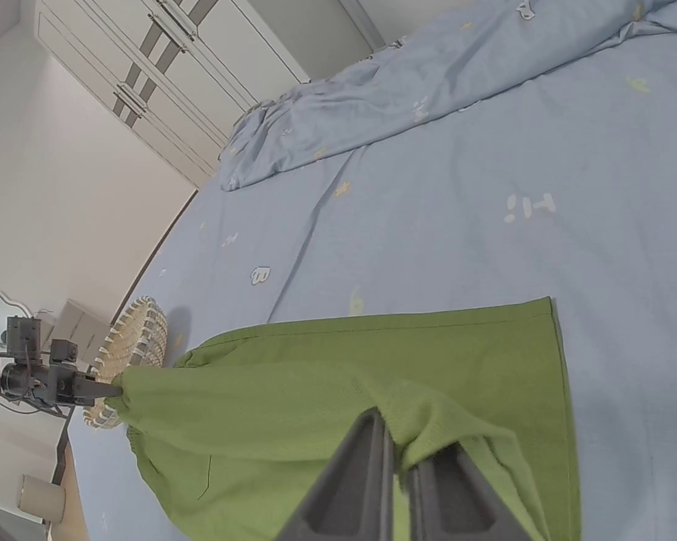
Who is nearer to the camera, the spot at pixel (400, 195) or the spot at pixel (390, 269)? the spot at pixel (390, 269)
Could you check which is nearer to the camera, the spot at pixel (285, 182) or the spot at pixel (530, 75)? the spot at pixel (530, 75)
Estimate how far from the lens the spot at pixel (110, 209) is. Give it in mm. 3020 millimetres
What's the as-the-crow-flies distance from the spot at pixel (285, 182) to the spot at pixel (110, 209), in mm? 3310 millimetres
